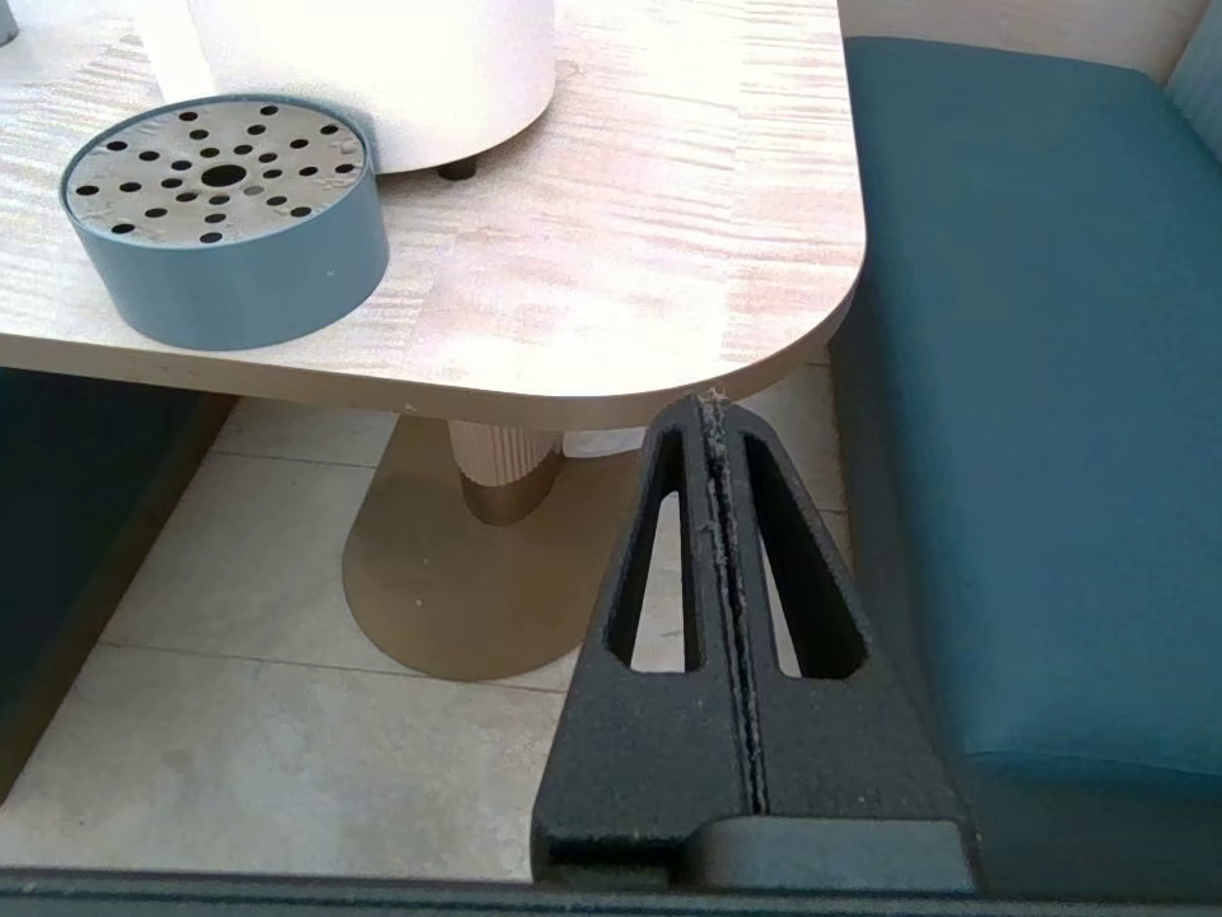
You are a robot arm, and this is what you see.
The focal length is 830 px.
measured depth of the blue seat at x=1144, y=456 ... 700 millimeters
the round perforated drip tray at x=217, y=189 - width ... 107 millimeters
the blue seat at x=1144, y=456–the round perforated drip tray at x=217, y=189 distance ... 714 millimeters
